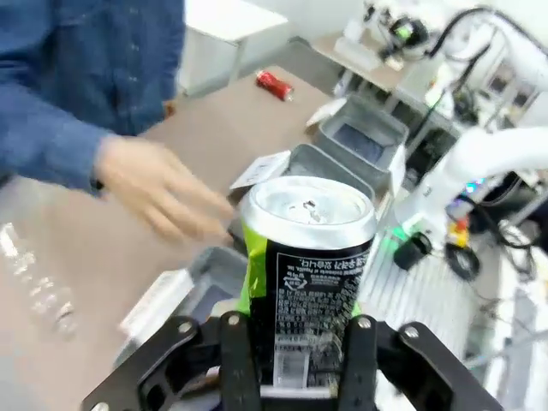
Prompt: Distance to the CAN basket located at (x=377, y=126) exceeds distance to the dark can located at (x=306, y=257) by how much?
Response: 86.4 centimetres

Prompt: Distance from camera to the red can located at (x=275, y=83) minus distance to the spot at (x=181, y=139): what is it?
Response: 20.3 centimetres

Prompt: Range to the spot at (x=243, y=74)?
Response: 251.2 centimetres

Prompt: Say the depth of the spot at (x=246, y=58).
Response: 259.5 centimetres

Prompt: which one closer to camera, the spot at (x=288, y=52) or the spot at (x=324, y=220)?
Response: the spot at (x=324, y=220)

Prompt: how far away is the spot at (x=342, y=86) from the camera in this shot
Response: 190.7 centimetres

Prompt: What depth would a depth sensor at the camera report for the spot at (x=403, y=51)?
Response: 66.5 centimetres

